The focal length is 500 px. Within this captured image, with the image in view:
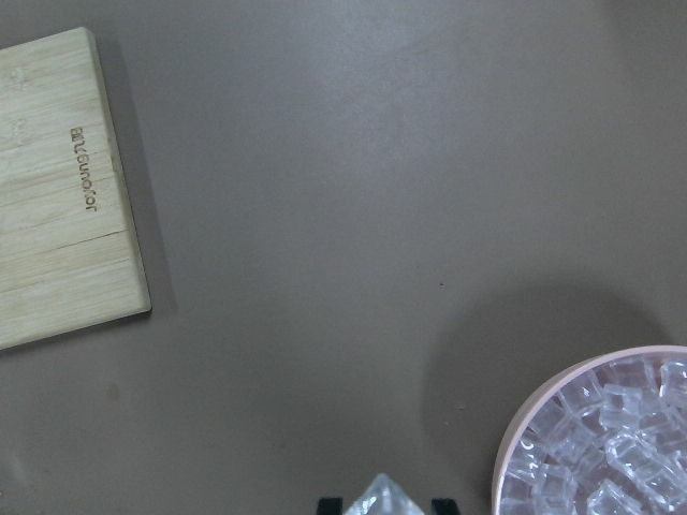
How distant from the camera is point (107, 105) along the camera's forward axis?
1.333 ft

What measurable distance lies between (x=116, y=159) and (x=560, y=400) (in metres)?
0.37

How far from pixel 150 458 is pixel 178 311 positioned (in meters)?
0.12

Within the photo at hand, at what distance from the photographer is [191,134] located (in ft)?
1.34

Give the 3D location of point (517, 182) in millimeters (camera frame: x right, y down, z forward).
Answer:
(137, -58, 392)

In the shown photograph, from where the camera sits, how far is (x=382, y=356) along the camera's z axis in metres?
0.38

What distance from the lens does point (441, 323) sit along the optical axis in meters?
0.39

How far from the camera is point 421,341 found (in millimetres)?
384

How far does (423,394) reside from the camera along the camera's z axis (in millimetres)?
380

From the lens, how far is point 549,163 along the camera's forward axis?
0.39 meters

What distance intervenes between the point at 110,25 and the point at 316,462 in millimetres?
400

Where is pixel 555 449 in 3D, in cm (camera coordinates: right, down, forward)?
(12.9, 11.9, 30.5)

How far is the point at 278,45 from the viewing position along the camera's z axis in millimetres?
413

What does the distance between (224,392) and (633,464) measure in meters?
0.29

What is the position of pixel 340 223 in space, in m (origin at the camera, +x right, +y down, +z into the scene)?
(-0.003, -0.026, 0.396)

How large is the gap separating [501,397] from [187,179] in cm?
30.2

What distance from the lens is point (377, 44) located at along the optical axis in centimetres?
40.9

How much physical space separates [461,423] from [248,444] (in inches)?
6.43
